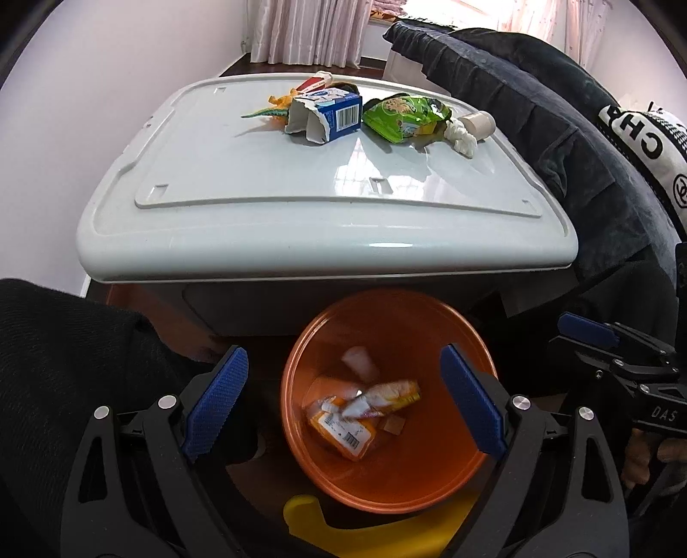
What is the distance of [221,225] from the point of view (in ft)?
0.641

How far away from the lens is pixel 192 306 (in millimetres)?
302

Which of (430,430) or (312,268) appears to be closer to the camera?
(312,268)

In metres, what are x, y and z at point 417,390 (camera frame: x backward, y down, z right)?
(-0.376, 0.174, 0.112)

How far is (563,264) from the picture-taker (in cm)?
26.5

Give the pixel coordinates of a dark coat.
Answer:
(580, 142)

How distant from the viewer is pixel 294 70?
4.528 ft

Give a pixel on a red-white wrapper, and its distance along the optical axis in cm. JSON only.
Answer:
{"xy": [316, 82], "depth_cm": 31.9}

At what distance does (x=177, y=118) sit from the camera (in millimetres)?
285

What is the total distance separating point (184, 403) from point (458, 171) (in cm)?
35.5

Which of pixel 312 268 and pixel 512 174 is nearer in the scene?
pixel 312 268

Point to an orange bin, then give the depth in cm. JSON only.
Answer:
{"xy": [447, 485], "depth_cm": 19.4}

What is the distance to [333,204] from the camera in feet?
0.750

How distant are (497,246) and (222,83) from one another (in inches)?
21.02

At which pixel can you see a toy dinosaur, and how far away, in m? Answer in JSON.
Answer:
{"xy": [271, 112], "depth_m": 0.266}

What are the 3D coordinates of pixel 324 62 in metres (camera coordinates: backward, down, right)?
(-1.468, -1.605, -0.156)

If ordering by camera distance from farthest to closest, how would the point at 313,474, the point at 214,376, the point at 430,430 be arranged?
the point at 430,430
the point at 313,474
the point at 214,376

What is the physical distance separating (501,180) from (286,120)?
0.309 metres

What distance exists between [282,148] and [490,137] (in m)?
0.397

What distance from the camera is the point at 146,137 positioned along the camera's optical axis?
0.806 feet

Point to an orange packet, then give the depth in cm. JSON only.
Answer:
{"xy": [344, 434], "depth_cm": 38.8}

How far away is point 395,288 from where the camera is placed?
280 millimetres

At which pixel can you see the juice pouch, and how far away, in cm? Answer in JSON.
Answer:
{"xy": [382, 397], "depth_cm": 37.3}
